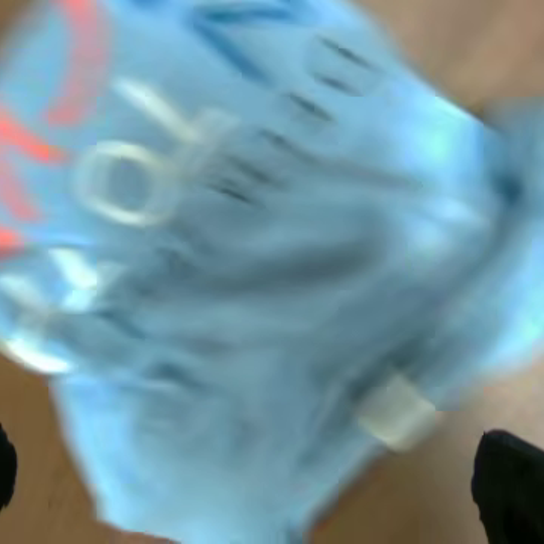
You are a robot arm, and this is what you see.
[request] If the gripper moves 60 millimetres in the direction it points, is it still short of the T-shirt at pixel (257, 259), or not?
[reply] yes
